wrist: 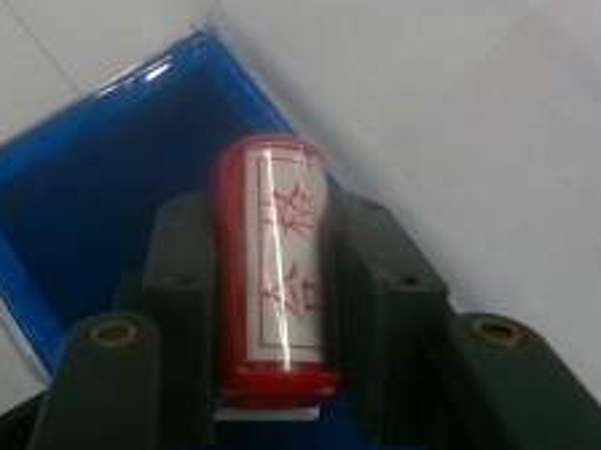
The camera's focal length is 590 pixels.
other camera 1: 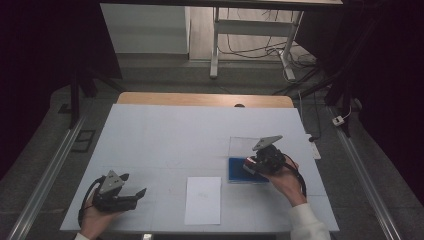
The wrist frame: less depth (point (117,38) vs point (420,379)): Point (420,379).
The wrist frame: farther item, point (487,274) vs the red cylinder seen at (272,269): Point (487,274).
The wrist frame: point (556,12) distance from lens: 20.0 centimetres.
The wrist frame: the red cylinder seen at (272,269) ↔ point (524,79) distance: 13.2 centimetres.
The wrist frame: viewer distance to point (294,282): 9.2 centimetres.
